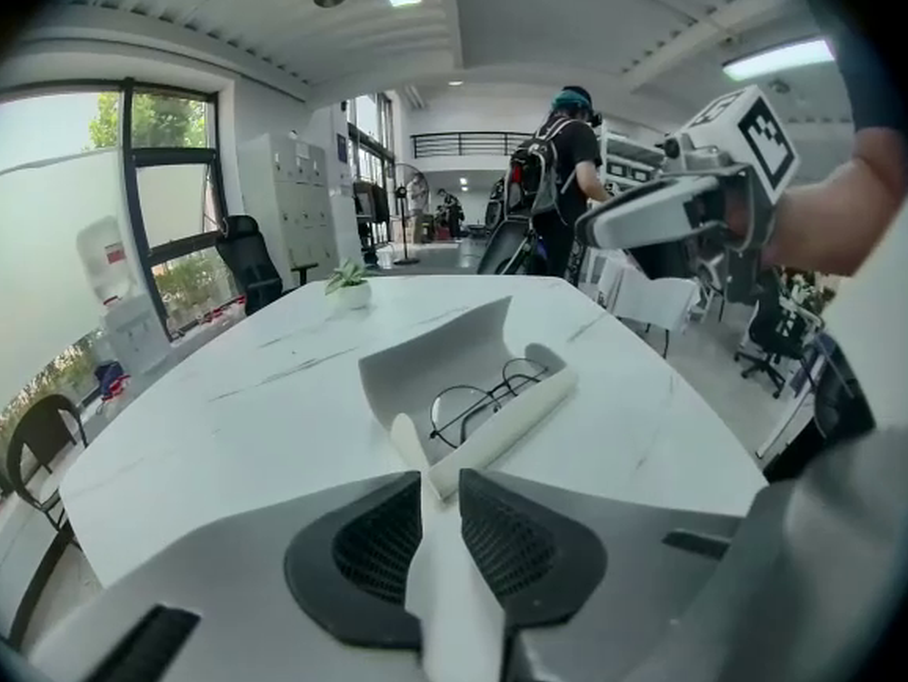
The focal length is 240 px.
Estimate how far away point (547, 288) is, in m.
0.485
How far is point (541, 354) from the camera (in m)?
0.223
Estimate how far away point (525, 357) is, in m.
0.237
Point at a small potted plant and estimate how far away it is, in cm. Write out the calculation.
Pixel: (346, 288)
Endpoints: (327, 284), (368, 284)
Apparent size = 368 − 327 = 41 px
Physical size ≈ 7.1 cm
Depth = focal length × physical size / apparent size = 240 × 7.1 / 41 = 41.6 cm
